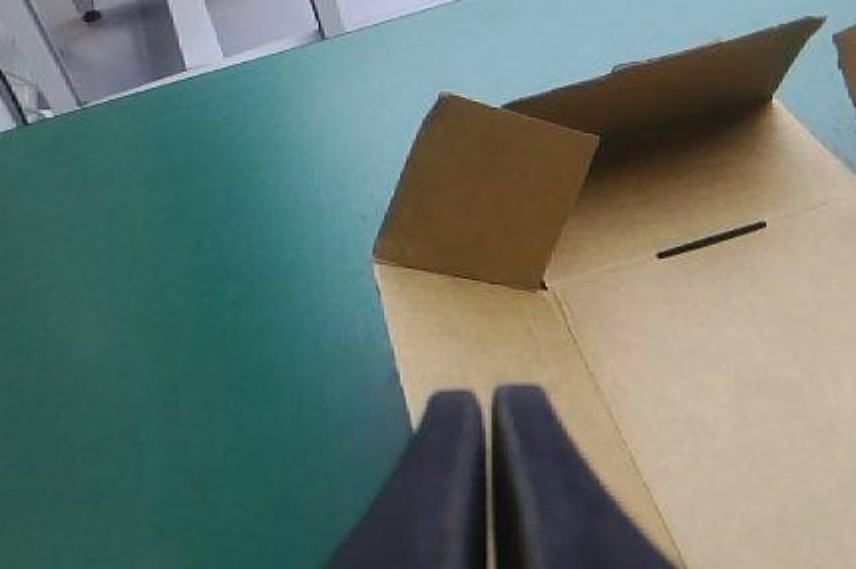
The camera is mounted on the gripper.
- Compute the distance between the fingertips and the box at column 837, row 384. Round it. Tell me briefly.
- My estimate: 14 inches.
